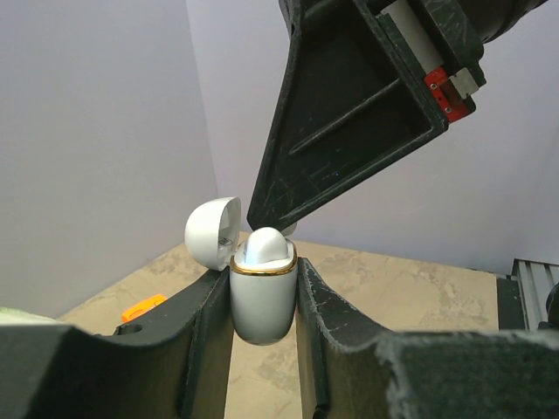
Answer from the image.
Operator: the depth at the white charging case at (x=262, y=305)? Use a full sentence.
Robot: Looking through the camera, the white charging case at (x=262, y=305) is about 0.105 m away.
Operator: Give the 3D distance separating the white charging case at (x=262, y=305) and the surface at (x=120, y=145). Use a full sentence.
Robot: A string stretched from the white charging case at (x=262, y=305) to the surface at (x=120, y=145) would measure 0.705 m.
Operator: Tell me whether the surface at (x=321, y=240) is closer to the camera than the surface at (x=120, y=145). Answer yes or no.
Robot: no
Operator: I'd like the distance from the camera to the surface at (x=125, y=264). Use a full sentence.
Robot: The distance from the camera to the surface at (x=125, y=264) is 0.739 m.
